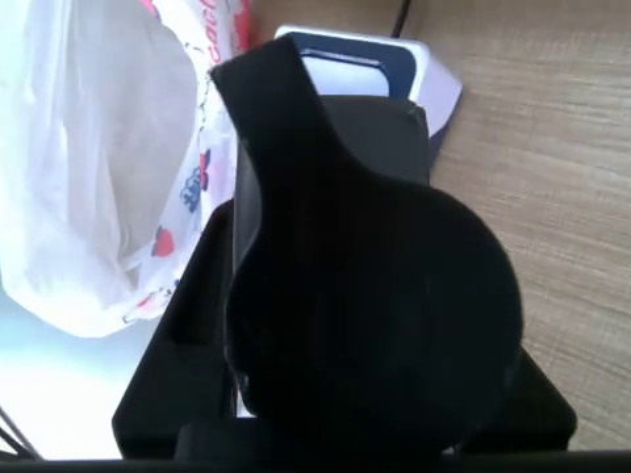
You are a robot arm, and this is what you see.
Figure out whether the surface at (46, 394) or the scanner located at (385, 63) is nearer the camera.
scanner located at (385, 63)

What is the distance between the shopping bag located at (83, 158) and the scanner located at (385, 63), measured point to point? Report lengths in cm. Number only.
30.8

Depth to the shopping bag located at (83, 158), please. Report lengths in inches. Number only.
15.3

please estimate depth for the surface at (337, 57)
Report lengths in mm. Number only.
230

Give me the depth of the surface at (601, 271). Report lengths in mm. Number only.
230

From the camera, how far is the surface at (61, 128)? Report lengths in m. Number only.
0.369

